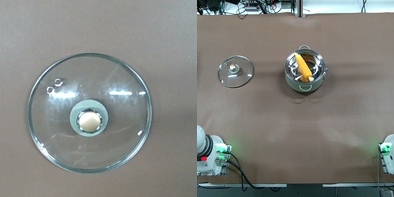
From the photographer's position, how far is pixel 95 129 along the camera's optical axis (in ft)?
1.75

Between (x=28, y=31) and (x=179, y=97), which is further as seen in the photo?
(x=179, y=97)

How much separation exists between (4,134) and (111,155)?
22.0cm

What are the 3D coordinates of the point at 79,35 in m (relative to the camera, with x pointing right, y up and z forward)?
(-0.037, 0.120, 0.567)

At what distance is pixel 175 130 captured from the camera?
0.61m

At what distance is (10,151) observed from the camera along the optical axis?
586 mm

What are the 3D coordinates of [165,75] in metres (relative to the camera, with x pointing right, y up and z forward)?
(0.125, 0.044, 0.595)

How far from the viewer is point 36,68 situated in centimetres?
56.7

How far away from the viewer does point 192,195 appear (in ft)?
2.08

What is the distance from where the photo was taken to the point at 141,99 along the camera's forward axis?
0.59 metres

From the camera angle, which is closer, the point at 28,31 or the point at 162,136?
the point at 28,31

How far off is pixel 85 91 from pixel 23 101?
124 millimetres

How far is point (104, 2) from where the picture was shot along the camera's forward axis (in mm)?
563

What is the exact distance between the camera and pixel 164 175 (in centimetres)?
62.3

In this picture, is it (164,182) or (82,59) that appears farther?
(164,182)

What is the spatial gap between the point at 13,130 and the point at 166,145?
30.5cm

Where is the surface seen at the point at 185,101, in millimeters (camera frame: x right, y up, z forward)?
(163, -5, 606)

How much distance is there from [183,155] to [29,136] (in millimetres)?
308

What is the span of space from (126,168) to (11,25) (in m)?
0.36

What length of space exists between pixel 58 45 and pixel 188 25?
0.799 feet

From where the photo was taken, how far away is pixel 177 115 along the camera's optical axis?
0.61 m
